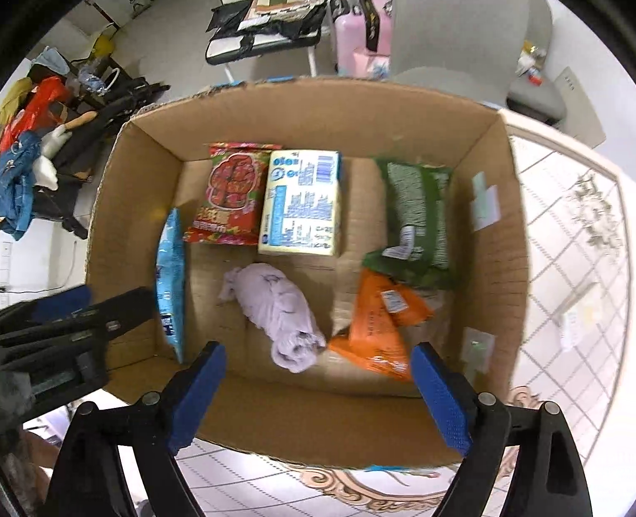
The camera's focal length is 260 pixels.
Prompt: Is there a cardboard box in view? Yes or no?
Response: yes

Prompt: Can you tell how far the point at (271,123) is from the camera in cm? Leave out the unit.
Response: 19.8

